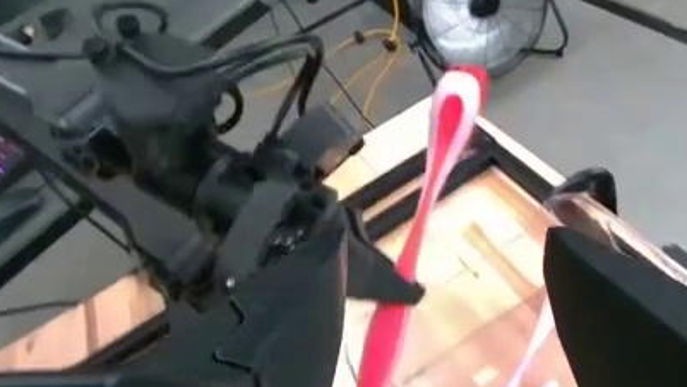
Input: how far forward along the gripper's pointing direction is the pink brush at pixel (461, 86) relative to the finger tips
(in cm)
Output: 26.2
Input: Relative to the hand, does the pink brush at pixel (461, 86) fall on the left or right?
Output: right
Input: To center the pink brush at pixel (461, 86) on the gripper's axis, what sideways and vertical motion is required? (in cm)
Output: 2.8 right and 3.3 down
